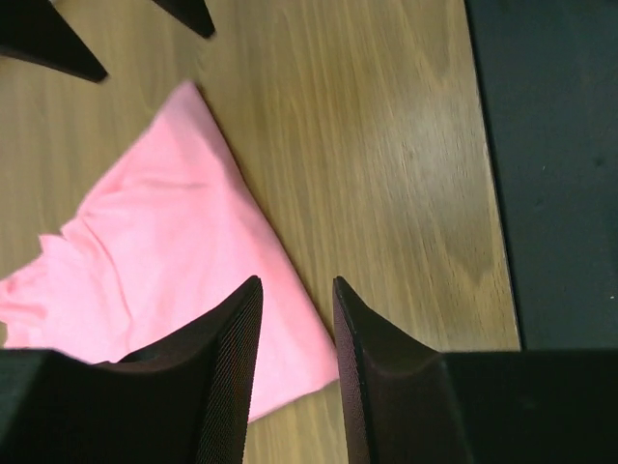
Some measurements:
estimated depth of pixel 190,195 = 30.0 centimeters.
far object pixel 379,352 vs pixel 512,364 = Pixel 379,352.
which nearer pixel 369,156 vs pixel 358,399 = Pixel 358,399.
distance between pixel 369,156 and pixel 190,195 = 15.3 centimeters.
